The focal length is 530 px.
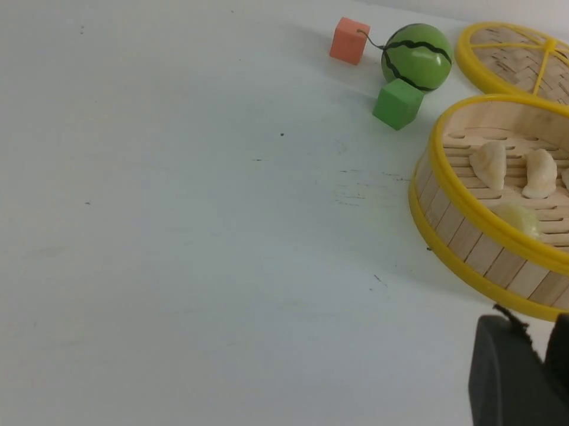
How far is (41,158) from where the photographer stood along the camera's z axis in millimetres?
444

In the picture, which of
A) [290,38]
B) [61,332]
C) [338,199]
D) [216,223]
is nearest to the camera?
[61,332]

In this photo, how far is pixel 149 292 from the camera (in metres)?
0.37

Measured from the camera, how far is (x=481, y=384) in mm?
104

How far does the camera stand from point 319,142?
20.69 inches

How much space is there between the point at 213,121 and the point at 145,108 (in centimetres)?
6.3

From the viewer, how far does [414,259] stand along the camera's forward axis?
434mm

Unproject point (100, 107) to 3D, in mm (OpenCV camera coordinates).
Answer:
(-166, -96, 504)

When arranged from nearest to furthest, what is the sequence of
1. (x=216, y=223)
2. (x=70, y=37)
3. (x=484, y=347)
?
(x=484, y=347)
(x=216, y=223)
(x=70, y=37)

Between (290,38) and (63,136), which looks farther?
(290,38)

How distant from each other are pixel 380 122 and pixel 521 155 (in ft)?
0.48

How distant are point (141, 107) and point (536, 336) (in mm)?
397

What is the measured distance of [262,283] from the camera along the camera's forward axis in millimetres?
391

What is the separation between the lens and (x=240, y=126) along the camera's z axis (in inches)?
20.48

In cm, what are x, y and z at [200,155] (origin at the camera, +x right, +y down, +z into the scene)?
(-7.4, -5.1, 48.0)

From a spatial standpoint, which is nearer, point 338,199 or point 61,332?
point 61,332

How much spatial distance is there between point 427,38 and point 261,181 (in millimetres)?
249

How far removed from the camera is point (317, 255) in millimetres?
420

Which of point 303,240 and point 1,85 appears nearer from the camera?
point 303,240

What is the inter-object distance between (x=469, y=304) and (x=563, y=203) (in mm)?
153

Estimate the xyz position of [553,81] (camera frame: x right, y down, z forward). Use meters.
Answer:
(0.335, -0.164, 0.649)

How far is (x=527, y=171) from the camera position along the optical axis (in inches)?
19.43

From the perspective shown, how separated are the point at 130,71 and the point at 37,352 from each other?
1.038 feet
